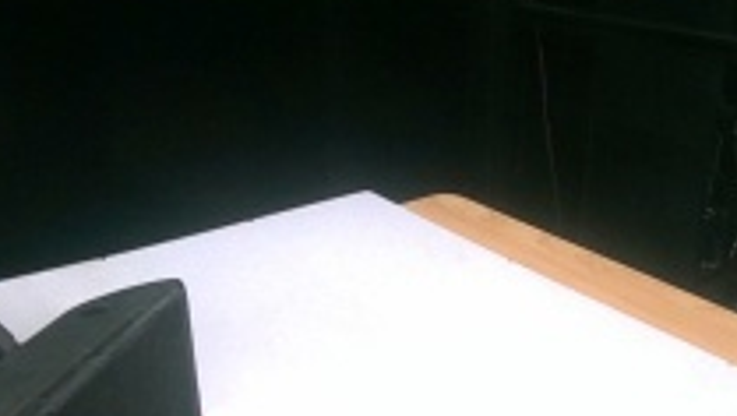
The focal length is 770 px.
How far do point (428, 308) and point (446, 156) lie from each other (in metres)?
1.089

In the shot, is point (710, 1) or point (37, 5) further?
point (710, 1)

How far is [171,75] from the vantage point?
4.151 ft

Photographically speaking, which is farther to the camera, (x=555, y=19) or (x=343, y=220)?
(x=555, y=19)

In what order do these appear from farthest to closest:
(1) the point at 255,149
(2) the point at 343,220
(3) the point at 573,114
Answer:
1. (3) the point at 573,114
2. (1) the point at 255,149
3. (2) the point at 343,220

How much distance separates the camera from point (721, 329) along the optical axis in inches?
20.21

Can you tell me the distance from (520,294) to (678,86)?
1.098 m

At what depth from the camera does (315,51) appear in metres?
1.389

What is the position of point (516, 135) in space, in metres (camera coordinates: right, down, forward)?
(0.310, -0.149, 1.570)

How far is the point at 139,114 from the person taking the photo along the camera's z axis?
1.253 metres

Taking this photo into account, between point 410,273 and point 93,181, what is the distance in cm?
80.2

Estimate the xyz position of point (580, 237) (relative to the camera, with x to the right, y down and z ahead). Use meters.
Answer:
(0.438, 0.062, 1.534)

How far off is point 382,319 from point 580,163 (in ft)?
3.562

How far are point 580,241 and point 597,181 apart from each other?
13.1cm

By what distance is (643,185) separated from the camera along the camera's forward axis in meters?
1.527

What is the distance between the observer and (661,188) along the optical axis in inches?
60.54

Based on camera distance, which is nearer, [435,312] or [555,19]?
[435,312]

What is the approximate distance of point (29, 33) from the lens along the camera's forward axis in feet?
3.734

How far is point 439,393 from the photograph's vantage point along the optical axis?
0.434m

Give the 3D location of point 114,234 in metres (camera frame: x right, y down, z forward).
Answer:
(-0.395, 0.045, 1.284)

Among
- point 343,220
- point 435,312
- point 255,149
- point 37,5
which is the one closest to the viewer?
point 435,312

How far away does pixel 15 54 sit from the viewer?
1134mm

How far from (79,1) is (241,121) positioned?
12.00 inches
